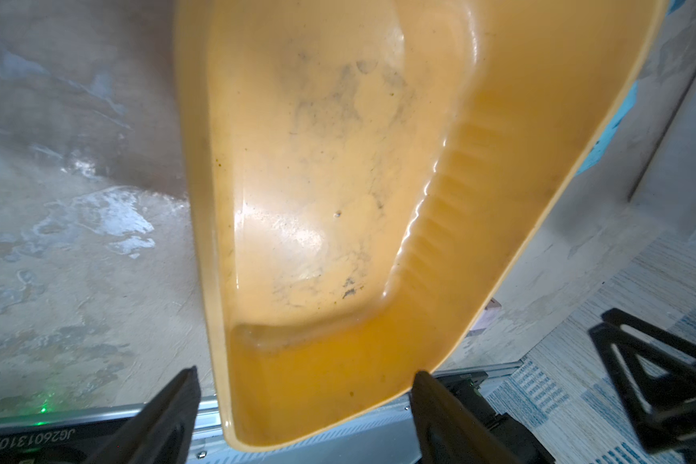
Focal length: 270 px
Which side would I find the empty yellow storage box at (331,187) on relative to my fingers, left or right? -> Right.
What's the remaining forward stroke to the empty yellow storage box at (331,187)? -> 8.5 cm.
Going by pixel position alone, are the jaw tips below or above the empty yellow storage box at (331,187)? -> Below.
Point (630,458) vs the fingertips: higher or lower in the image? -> Lower.
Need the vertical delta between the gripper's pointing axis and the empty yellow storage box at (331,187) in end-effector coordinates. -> Up: 4.1 cm.
